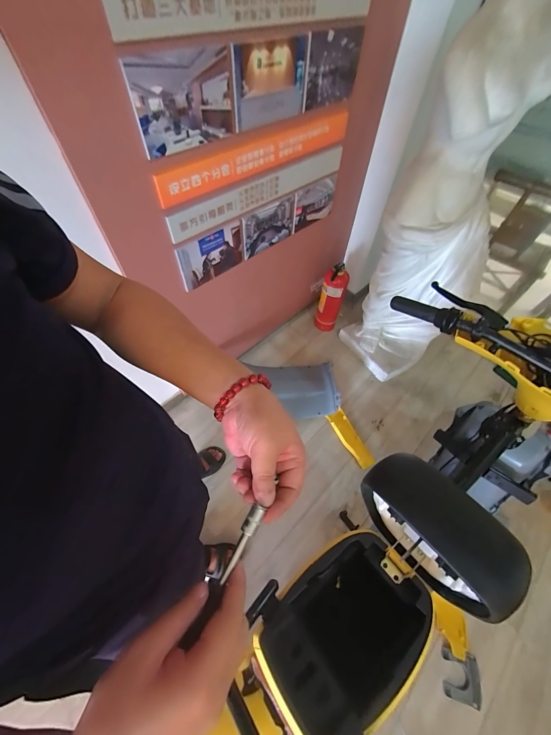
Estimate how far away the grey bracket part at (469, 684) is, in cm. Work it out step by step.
Endpoints: (442, 644), (479, 710)
True size ≈ 25.1 cm
Apparent size = √((479 − 442)² + (710 − 644)²) = 76 px
Focal length ≈ 280 px
Distance = focal length × true size ÷ apparent size = 280 × 25.1 ÷ 76 = 92.5 cm
